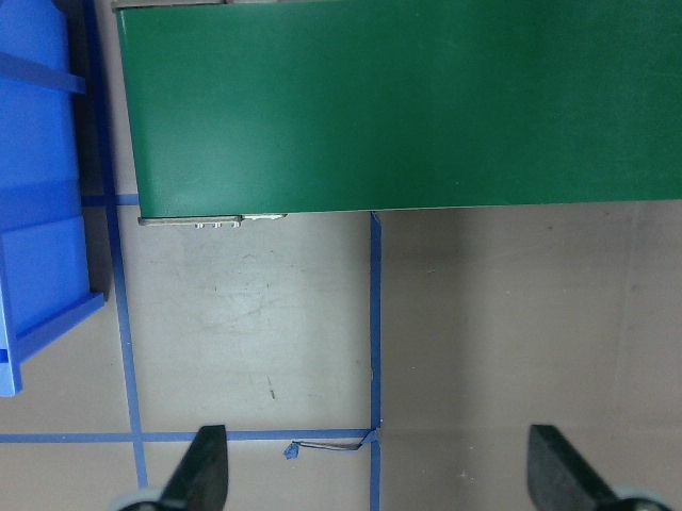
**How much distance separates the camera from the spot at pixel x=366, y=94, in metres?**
About 0.361 m

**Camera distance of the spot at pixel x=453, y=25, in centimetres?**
About 35.2 cm

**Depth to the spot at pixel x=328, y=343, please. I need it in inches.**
About 18.9 in

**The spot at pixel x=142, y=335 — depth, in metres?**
About 0.476 m

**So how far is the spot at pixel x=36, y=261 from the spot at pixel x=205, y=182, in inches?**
About 5.5 in

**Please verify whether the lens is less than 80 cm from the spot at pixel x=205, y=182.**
Yes

